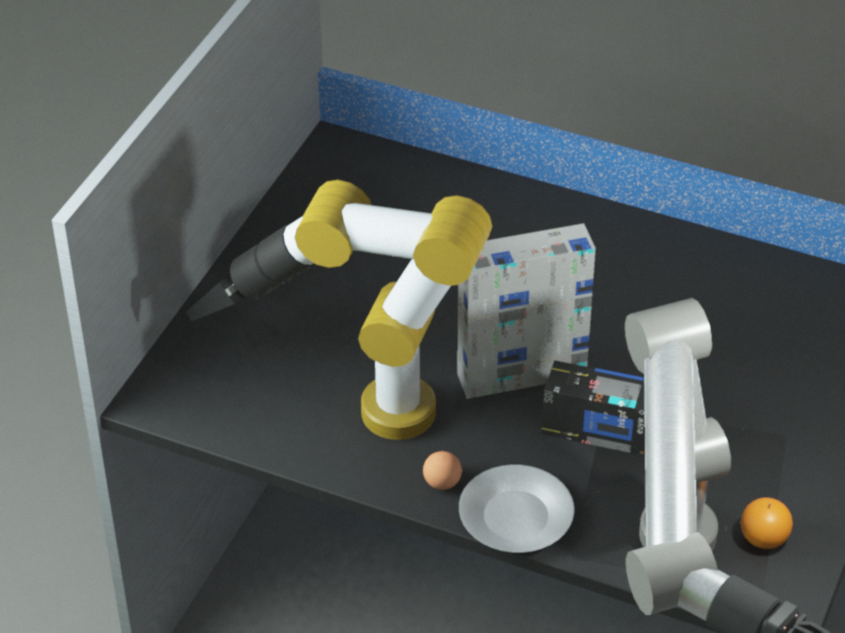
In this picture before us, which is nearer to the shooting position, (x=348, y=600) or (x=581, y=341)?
(x=581, y=341)

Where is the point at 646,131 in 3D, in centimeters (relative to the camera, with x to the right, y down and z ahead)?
(50.9, -42.1, 483.9)

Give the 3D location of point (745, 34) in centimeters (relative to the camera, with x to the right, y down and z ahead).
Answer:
(77.3, -67.7, 510.1)

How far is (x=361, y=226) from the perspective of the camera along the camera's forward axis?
3.030 metres

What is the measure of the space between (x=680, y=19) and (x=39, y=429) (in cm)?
192.3

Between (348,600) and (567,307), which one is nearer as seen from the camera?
(567,307)

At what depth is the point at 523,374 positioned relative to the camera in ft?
10.830

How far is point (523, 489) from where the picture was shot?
3.166 metres

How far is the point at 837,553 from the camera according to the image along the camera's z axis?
10.112 ft

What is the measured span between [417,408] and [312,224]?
0.372m

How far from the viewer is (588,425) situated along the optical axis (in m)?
3.209

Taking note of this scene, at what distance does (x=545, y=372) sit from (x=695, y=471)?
1.753 ft

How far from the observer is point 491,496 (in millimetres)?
3157

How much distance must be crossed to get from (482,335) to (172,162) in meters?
0.547

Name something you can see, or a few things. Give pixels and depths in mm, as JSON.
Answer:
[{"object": "box", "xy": [595, 407], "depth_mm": 3178}, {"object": "ball", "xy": [442, 470], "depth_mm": 3135}]

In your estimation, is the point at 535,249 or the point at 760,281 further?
the point at 760,281

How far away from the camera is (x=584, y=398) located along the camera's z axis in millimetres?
3172

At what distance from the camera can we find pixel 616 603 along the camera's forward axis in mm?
3869
